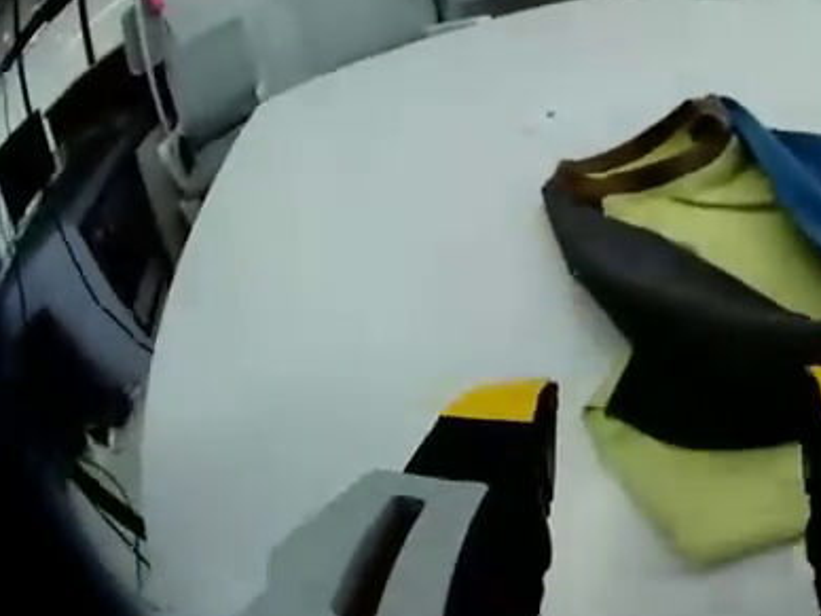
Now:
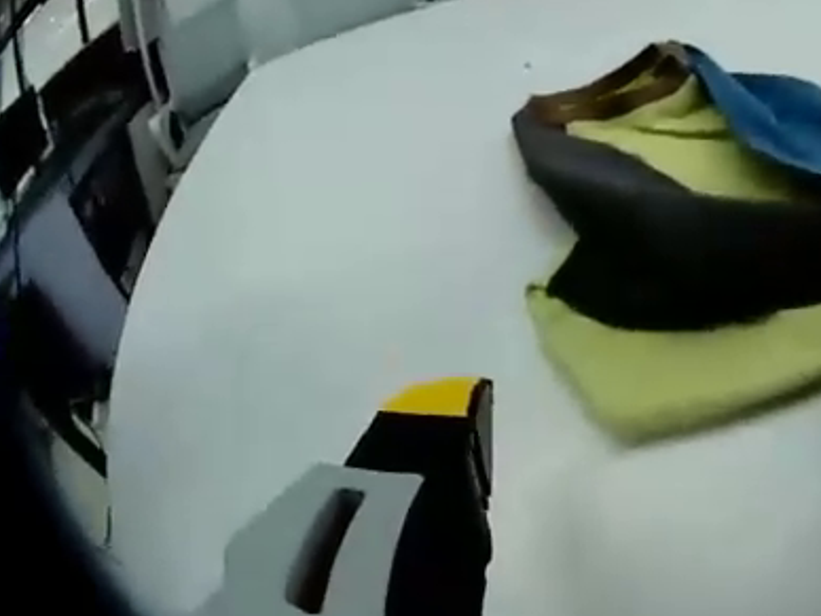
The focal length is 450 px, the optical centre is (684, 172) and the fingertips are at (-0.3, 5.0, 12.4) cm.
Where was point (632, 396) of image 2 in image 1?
[702, 521]
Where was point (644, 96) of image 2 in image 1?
[683, 163]
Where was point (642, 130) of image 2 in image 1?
[682, 202]
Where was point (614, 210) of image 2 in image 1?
[666, 315]
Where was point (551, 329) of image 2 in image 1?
[613, 451]
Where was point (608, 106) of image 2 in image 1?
[645, 176]
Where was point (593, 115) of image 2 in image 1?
[630, 187]
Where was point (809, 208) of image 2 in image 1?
out of view
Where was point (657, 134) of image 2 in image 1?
[699, 207]
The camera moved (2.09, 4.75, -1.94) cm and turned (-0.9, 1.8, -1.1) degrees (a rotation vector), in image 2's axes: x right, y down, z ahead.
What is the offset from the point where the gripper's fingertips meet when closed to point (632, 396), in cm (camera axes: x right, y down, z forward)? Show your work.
In image 1: (702, 521)
Lens distortion: too large to triangulate
Depth ≈ 15.9 cm
Right of the camera ≈ -2.0 cm
Down from the camera ≈ 8.7 cm
From the fingertips = (right, down, depth) - fingertips = (-2.0, 8.7, 15.9) - (-0.3, 5.0, 12.4) = (-1.7, 3.7, 3.5) cm
If I closed now, would that point be between the fingertips? no
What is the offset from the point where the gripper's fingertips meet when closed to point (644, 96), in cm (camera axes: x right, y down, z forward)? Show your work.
In image 1: (683, 163)
Lens distortion: small
Without the rotation = (683, 163) rotated by (0.9, -1.8, 1.1) degrees = (669, 156)
Shift in y = 156 - 96 = 60 px
Pixels from centre = 156 - 172 = -16 px
Depth = (focal length × move down - pixels from centre × move ahead) / shift = (450 × 4.75 - (-16) × (-1.94)) / 60 = (2137.5 - 31.04) / 60 = 2106.46 / 60 = 35.1 cm
Right of the camera = (x - centre x) × depth / focal length = (644 - 684) × 35.1 / 450 = -3.1 cm
Down from the camera = (y - centre y) × depth / focal length = (96 - 172) × 35.1 / 450 = -5.9 cm
From the fingertips = (right, down, depth) - fingertips = (-3.1, -5.9, 35.1) - (-0.3, 5.0, 12.4) = (-2.8, -10.9, 22.7) cm
If I closed now, would that point be between the fingertips? no
